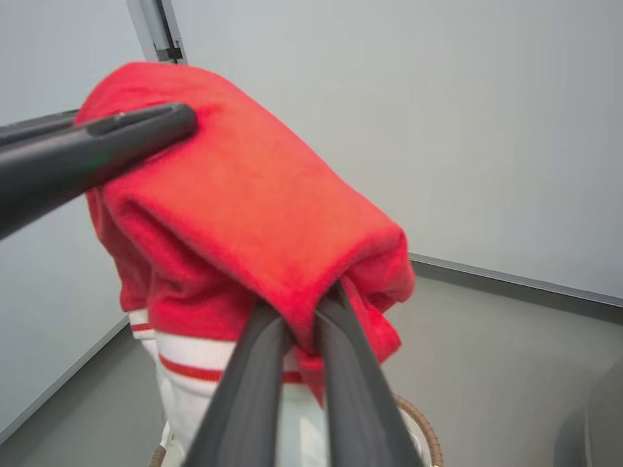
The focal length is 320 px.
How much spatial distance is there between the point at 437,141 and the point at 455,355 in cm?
37.3

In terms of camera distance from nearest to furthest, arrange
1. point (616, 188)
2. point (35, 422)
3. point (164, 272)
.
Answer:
point (164, 272)
point (616, 188)
point (35, 422)

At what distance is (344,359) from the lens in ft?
0.220

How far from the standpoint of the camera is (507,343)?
1.922ft

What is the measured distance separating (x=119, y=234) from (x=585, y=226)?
64.3 centimetres

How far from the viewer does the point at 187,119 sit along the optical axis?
11.0 cm

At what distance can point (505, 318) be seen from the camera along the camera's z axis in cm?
62.9

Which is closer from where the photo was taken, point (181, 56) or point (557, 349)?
point (557, 349)

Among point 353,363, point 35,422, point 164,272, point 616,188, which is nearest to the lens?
point 353,363

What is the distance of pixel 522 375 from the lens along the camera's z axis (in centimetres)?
53.7

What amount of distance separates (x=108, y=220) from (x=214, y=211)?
38 millimetres

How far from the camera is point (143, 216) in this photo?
97 millimetres

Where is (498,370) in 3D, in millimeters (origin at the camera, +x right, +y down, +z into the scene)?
(315, 231, 548)

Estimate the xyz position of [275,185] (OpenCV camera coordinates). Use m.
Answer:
(-0.012, -0.016, 0.106)

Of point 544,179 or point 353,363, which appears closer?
point 353,363

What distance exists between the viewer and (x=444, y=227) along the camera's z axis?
0.617 metres

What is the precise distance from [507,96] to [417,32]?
157 millimetres

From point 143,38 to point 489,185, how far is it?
637mm

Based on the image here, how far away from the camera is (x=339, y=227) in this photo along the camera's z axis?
9.9cm

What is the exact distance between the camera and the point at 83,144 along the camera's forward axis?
0.087m

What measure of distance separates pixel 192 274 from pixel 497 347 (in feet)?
2.095

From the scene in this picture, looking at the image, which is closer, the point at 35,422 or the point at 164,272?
the point at 164,272

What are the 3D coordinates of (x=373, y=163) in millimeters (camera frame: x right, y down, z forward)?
(116, -130, 603)
